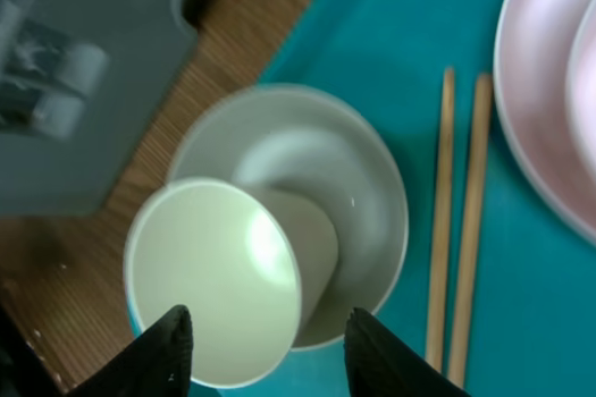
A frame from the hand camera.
(1) To tow the pale pinkish-white plate located at [544, 11] closer to the centre of the photo, which side of it should the rope be tied to, right or left?
Solution: left
(2) Of the left or right border of the picture, which does the pale pinkish-white plate located at [544, 11] sit away from?
Solution: left
